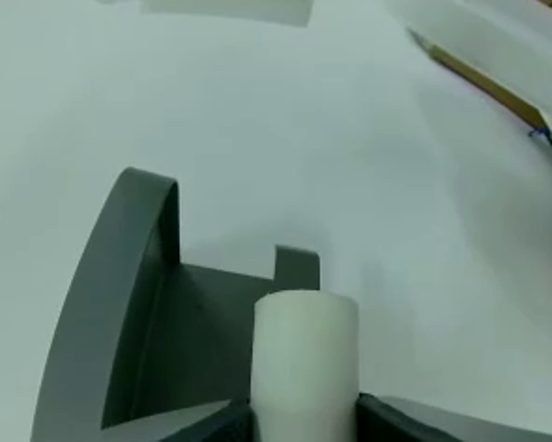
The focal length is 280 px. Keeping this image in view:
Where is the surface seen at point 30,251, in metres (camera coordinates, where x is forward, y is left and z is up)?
(0.182, 0.191, -0.019)

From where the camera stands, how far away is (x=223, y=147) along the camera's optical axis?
26.4 cm

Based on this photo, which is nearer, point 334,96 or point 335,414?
point 335,414

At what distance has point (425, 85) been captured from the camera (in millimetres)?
384

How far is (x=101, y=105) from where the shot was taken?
274 millimetres

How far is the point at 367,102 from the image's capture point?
332 millimetres

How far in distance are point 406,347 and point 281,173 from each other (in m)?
0.189

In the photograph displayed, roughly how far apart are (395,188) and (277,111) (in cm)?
14.7

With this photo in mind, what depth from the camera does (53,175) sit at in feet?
0.723

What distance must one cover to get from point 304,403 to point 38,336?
0.613 feet

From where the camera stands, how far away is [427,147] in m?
0.315

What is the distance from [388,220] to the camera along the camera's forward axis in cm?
25.5

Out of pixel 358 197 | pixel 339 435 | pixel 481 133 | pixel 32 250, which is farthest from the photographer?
pixel 481 133

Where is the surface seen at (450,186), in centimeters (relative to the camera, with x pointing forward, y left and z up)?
(29.1, -19.7, 4.3)

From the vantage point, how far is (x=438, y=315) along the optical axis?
22.1cm

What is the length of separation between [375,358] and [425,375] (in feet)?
0.170

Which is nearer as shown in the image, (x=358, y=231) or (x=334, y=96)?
(x=358, y=231)

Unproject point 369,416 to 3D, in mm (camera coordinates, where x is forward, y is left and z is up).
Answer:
(88, -35, -74)

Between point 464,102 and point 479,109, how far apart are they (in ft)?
0.100

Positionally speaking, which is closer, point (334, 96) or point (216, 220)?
point (216, 220)

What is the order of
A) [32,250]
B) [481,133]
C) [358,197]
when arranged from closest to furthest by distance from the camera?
1. [32,250]
2. [358,197]
3. [481,133]

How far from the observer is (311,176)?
0.861 feet

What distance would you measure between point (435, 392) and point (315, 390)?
175mm
